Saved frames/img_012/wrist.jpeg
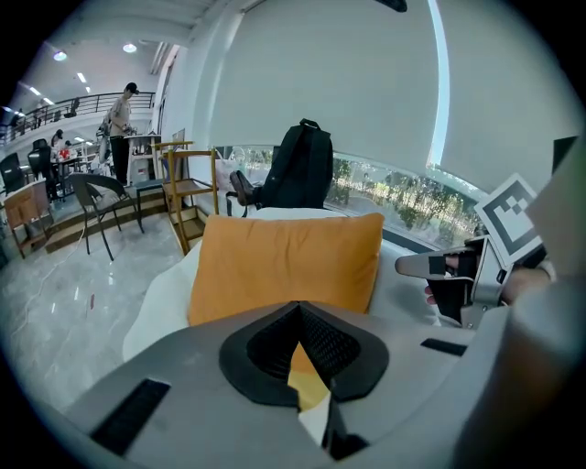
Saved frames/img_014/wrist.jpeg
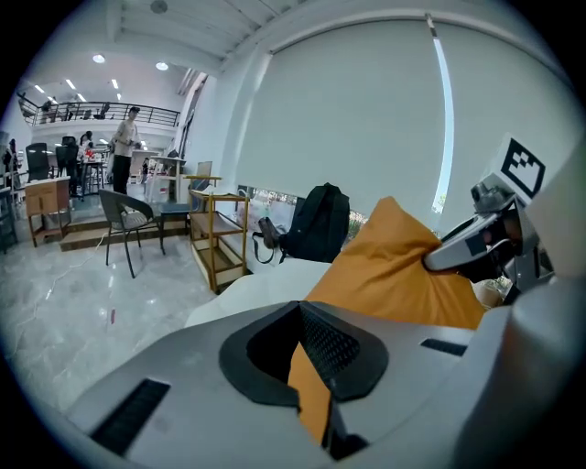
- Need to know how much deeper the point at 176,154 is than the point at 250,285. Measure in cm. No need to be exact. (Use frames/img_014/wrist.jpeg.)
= 274
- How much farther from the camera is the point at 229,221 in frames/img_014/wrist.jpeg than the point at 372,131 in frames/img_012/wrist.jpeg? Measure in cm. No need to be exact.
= 61
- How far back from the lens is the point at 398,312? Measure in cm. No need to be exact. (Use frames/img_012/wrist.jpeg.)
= 24
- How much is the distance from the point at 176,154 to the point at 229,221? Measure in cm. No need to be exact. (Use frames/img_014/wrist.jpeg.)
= 481
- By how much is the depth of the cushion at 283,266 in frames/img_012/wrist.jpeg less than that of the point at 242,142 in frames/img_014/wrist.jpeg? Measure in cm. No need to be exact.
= 98
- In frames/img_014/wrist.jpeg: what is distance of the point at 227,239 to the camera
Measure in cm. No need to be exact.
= 126
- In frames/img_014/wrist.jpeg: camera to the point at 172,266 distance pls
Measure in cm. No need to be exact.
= 96
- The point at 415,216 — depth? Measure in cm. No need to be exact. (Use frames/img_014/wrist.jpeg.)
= 59
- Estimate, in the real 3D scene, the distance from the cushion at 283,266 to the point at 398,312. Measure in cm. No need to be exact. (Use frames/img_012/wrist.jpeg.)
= 28
